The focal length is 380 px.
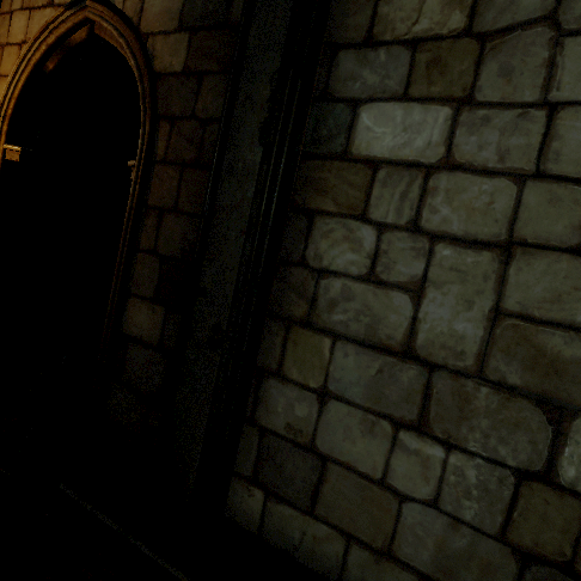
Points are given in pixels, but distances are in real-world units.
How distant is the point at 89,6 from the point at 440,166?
3445mm

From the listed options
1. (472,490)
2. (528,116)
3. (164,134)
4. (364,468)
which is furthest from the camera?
(164,134)

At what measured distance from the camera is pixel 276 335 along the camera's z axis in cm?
259

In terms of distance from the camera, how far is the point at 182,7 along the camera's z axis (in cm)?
276

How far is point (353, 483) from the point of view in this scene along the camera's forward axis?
7.97 feet

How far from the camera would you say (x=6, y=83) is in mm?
3554

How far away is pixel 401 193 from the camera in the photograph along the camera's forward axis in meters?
2.25

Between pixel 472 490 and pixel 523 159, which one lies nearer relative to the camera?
pixel 523 159

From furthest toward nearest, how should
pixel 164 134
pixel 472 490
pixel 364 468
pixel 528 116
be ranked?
pixel 164 134
pixel 364 468
pixel 472 490
pixel 528 116

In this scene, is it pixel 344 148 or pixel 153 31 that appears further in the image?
pixel 153 31

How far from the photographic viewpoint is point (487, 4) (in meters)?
2.03

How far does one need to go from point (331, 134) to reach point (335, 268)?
0.86 metres

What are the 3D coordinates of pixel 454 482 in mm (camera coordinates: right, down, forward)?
(861, 1002, 2221)

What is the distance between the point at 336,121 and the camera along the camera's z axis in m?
2.38

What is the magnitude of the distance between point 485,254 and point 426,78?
3.47 ft

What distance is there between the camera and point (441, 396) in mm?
2229

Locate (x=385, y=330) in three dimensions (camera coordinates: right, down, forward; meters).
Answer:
(0.54, 0.22, 2.32)

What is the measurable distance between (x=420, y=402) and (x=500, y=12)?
216 cm

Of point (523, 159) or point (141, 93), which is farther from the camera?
point (141, 93)

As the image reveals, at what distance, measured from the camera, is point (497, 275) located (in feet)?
6.85

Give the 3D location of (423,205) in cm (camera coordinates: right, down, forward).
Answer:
(75, -50, 221)

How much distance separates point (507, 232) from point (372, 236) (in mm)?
688

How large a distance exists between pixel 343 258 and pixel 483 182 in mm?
860
